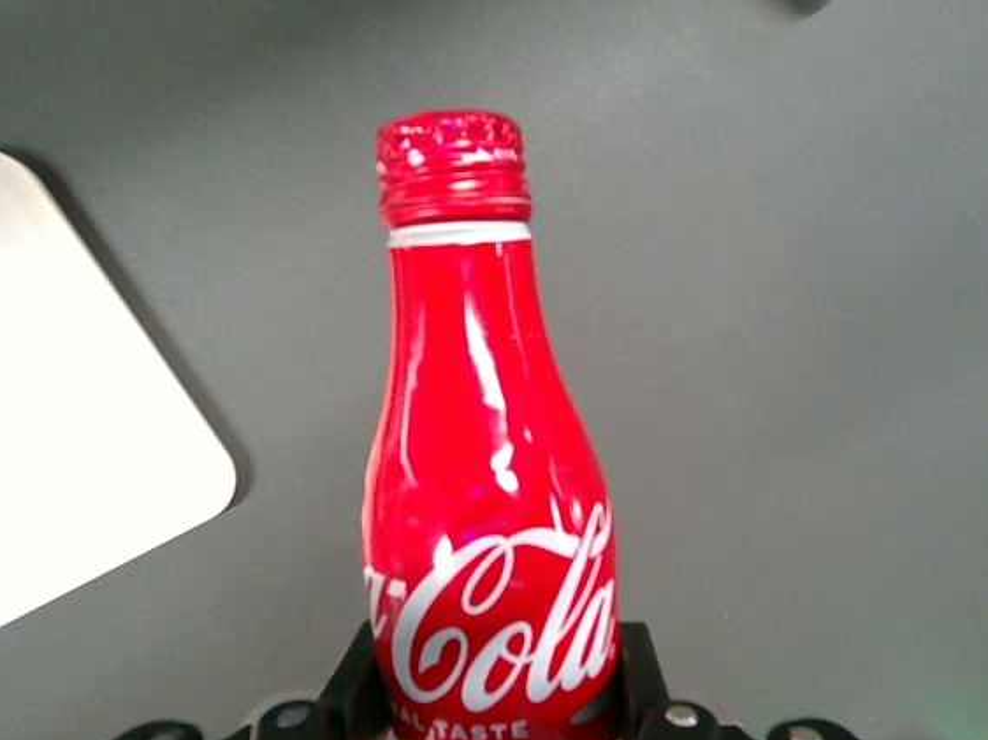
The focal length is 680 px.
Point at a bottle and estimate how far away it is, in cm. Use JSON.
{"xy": [489, 545], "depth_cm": 10.3}
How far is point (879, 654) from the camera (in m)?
0.58
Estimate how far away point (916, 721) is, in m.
0.60
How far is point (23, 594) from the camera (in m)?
0.48
